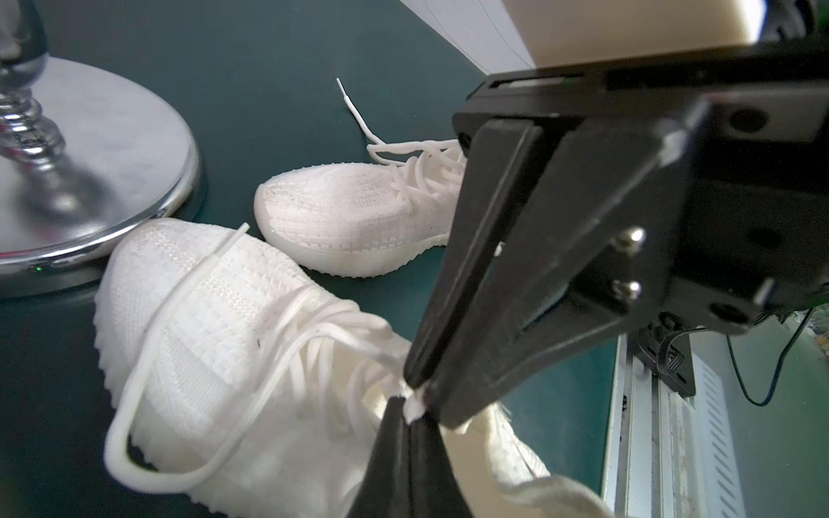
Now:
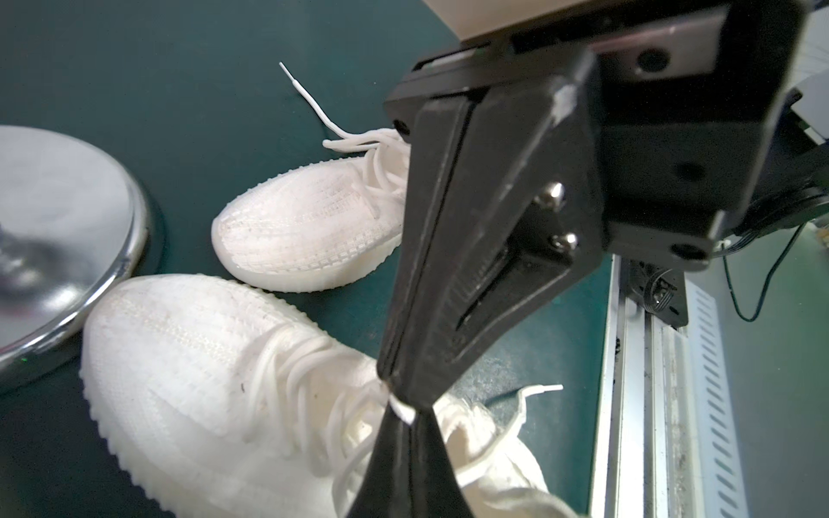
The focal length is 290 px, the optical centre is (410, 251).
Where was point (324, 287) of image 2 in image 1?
[348, 274]
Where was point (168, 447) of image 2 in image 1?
[173, 386]
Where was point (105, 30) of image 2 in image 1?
[189, 18]
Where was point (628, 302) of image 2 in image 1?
[636, 361]
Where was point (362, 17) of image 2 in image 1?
[409, 61]
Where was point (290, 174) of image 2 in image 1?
[334, 165]
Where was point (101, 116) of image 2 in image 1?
[169, 82]
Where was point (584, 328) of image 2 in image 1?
[592, 376]
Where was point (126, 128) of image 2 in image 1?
[188, 97]
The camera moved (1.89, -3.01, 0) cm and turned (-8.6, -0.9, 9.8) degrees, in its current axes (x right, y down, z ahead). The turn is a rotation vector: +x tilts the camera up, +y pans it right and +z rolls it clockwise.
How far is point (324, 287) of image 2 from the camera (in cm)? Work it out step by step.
In image 1: (348, 274)
Lens distortion: small
With the camera's turn undone = (348, 274) rotated by (8.6, 0.9, -9.8) degrees = (354, 240)
Disparity in y = 240 - 287 = -47 px
Pixels from centre = 240 - 251 = -11 px
Depth = (focal length × move down - pixels from centre × move ahead) / disparity = (290 × (-3.01) - (-11) × 0) / (-47) = (-872.9 - 0) / (-47) = -872.9 / (-47) = 18.6 cm
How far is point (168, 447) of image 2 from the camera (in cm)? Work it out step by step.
In image 1: (173, 386)
Lens distortion: small, but non-square pixels can throw off triangulation
Depth ≈ 12.0 cm
